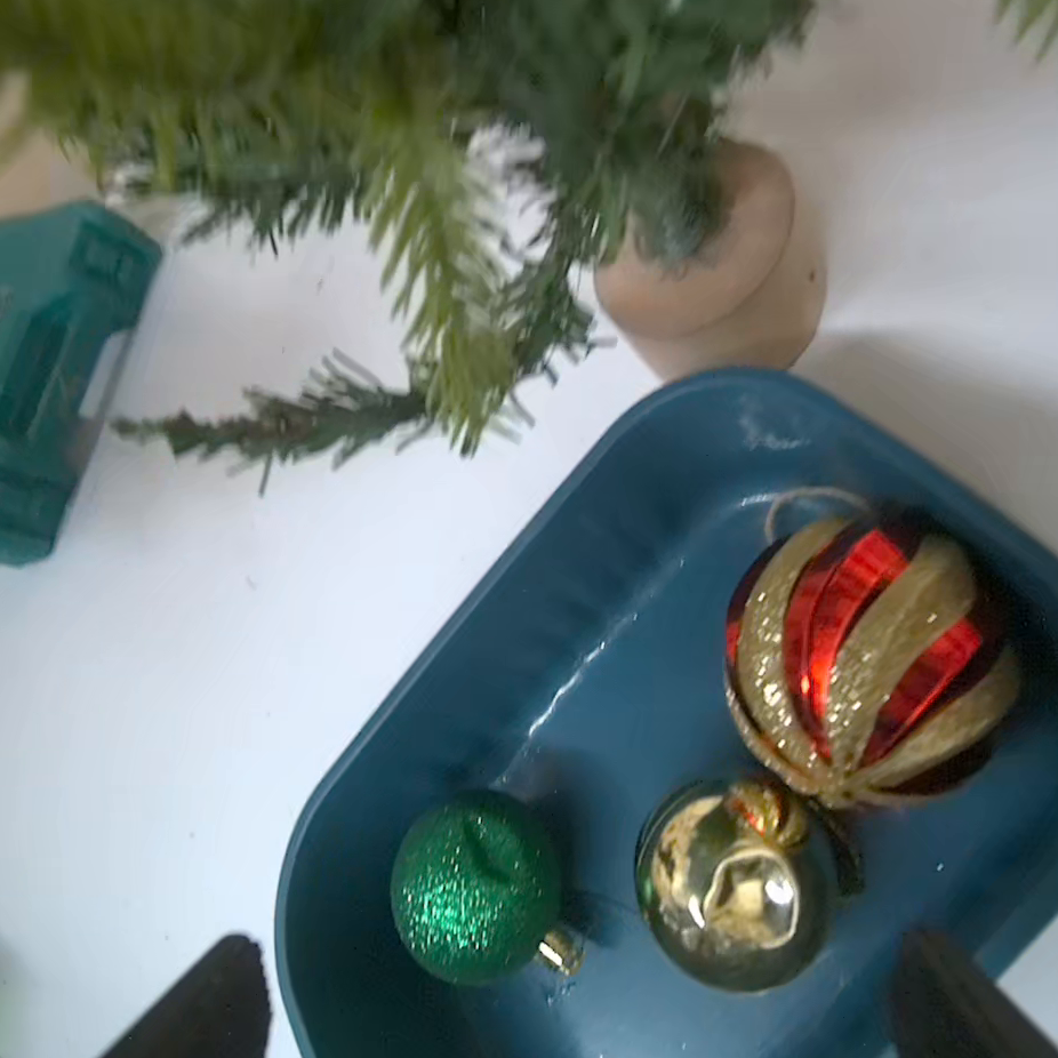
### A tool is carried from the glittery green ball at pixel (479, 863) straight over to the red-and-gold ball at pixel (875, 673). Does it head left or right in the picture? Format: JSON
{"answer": "right"}

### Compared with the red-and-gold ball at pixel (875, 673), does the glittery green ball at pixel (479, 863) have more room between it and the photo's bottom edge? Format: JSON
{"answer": "no"}

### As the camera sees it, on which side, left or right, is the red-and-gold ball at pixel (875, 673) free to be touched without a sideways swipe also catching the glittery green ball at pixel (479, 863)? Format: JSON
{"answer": "right"}

